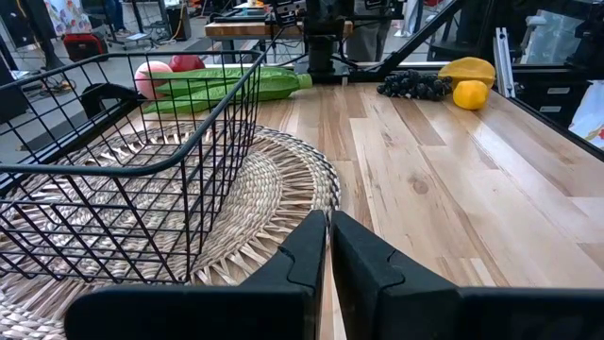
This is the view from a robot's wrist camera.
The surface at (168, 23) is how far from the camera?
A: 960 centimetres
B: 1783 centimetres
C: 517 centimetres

C

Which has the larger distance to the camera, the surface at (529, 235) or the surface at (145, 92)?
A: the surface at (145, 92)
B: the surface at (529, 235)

A

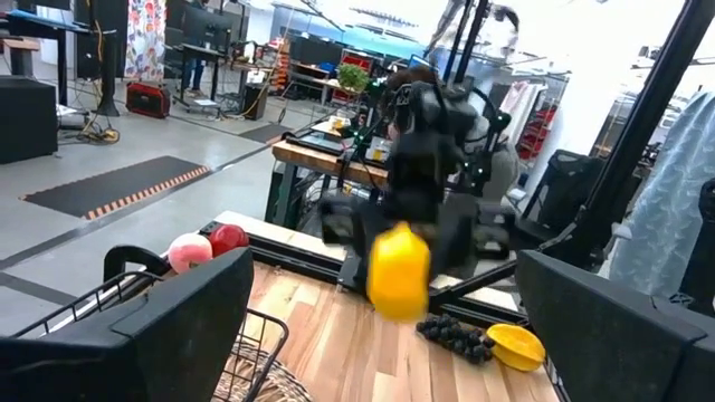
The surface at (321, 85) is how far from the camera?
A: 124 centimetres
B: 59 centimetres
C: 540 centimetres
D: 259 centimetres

C

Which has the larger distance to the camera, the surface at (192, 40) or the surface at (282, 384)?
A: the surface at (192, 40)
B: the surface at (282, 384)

A

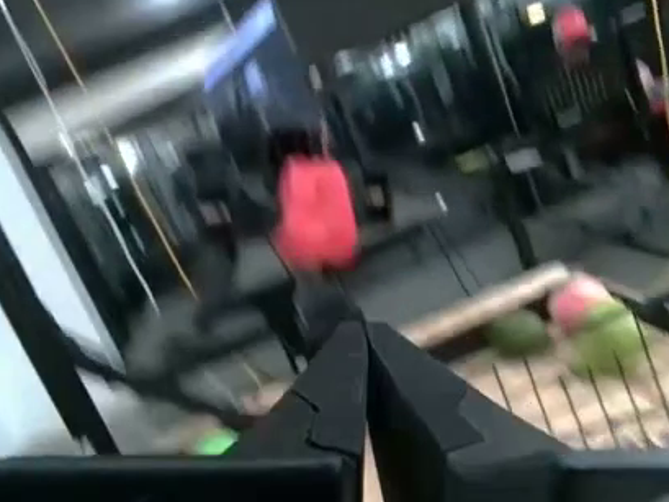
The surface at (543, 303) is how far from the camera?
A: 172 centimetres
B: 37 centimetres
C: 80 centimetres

C

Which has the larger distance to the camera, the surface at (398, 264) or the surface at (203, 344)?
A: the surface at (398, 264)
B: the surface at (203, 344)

A

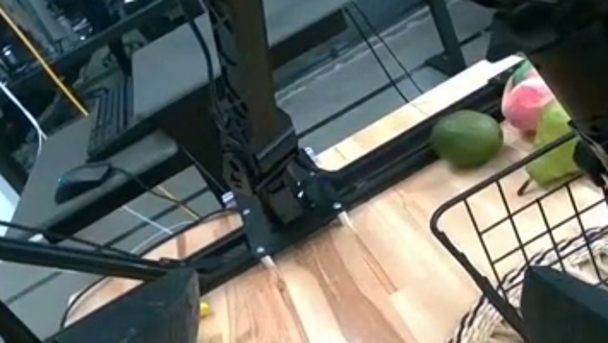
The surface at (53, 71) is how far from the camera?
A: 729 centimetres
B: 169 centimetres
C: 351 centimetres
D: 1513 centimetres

C

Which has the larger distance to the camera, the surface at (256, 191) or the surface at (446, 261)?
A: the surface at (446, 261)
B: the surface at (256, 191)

B

